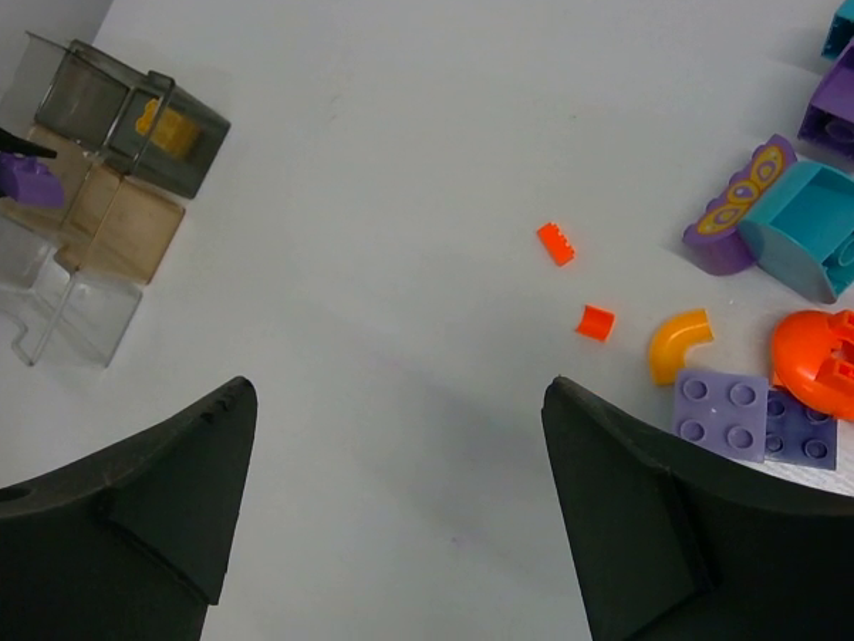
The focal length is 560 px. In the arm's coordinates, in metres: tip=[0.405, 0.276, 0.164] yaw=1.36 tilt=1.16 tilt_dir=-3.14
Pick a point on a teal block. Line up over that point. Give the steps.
Teal block: pixel (812, 222)
Going straight down, the gripper lands at: (549, 423)
Gap right in the image ≈ 0.122 m
Gap up in the image ≈ 0.070 m
Image right, in the arm's axes = (cos(yaw), sin(yaw)) = (cos(1.36), sin(1.36)) = (0.209, 0.978)
Image up, in the arm's axes = (-sin(yaw), cos(yaw)) = (-0.978, 0.209)
Move = gap right * image right + gap up * image up = 0.122 * (0.209, 0.978) + 0.070 * (-0.978, 0.209) = (-0.043, 0.134) m
Target = tip + move = (0.405, 0.276) + (-0.043, 0.134) = (0.362, 0.410) m
Length of the move = sqrt((-0.043)^2 + 0.134^2) = 0.141 m
Lined up before moving (within 0.02 m)? 0.141 >= 0.02, so no
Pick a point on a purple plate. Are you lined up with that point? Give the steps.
Purple plate: pixel (719, 411)
Going straight down, the gripper lands at: (549, 423)
Gap right in the image ≈ 0.079 m
Gap up in the image ≈ -0.002 m
Image right, in the arm's axes = (cos(yaw), sin(yaw)) = (cos(1.36), sin(1.36)) = (0.209, 0.978)
Image up, in the arm's axes = (-sin(yaw), cos(yaw)) = (-0.978, 0.209)
Move = gap right * image right + gap up * image up = 0.079 * (0.209, 0.978) + (-0.002) * (-0.978, 0.209) = (0.018, 0.077) m
Target = tip + move = (0.405, 0.276) + (0.018, 0.077) = (0.423, 0.353) m
Length of the move = sqrt(0.018^2 + 0.077^2) = 0.079 m
Lined up (within 0.02 m)? 0.079 >= 0.02, so no
